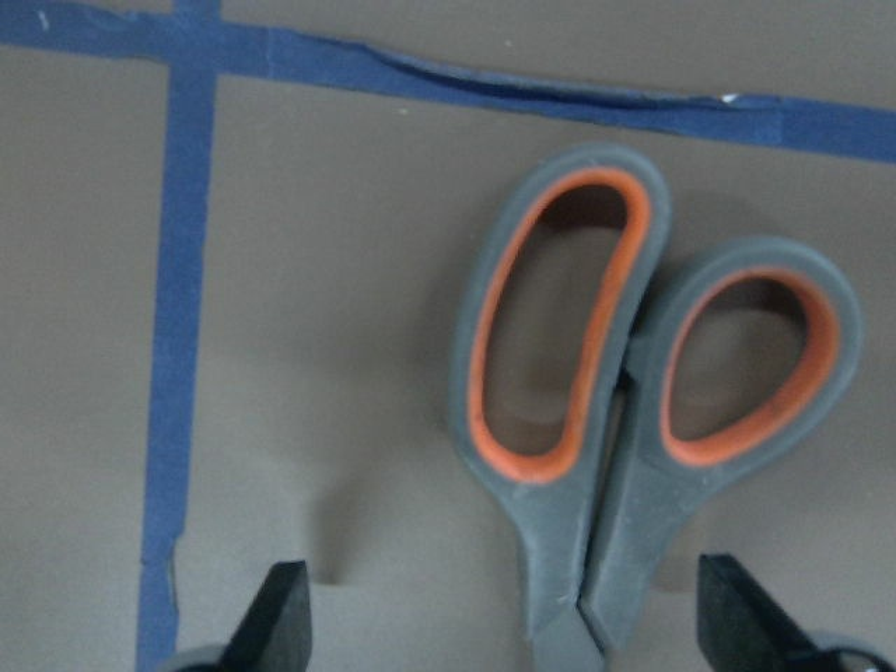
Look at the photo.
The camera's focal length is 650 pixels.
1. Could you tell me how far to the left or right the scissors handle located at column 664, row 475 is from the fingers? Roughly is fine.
Right: 3 cm.
